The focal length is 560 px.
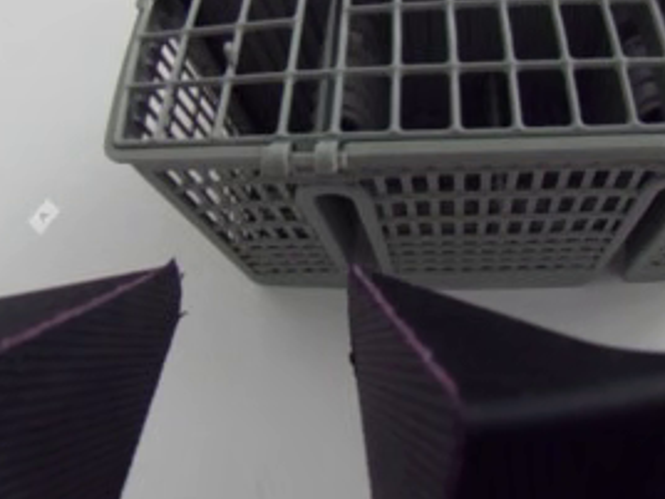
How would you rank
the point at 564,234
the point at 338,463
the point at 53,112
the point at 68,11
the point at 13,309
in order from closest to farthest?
the point at 13,309 < the point at 564,234 < the point at 338,463 < the point at 53,112 < the point at 68,11

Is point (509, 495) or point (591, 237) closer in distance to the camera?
point (509, 495)

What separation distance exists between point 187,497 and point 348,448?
0.073 meters

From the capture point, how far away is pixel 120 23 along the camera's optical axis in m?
0.340

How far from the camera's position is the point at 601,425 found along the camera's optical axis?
41mm

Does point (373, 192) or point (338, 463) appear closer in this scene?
point (373, 192)

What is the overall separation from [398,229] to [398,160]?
0.046 m

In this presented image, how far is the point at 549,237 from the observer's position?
177 mm

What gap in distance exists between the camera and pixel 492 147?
13.1 centimetres

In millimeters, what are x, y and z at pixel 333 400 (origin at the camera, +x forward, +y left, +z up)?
(226, -1, -63)

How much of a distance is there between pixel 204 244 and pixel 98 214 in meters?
0.069

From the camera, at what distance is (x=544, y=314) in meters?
0.221

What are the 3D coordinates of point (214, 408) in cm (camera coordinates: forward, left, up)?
(23.4, 4.9, -7.0)

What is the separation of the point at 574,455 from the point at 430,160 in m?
0.103

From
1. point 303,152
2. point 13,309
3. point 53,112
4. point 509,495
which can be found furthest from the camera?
point 53,112

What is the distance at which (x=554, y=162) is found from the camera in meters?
0.130

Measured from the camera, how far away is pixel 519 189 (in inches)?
5.91

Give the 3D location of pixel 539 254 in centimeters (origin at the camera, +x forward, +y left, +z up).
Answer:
(19.2, -7.4, -0.4)

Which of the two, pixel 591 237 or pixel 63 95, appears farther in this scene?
pixel 63 95

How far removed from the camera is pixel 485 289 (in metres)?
0.231

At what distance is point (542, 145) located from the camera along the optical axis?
12.8 centimetres

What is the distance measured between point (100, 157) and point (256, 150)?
19.1 cm
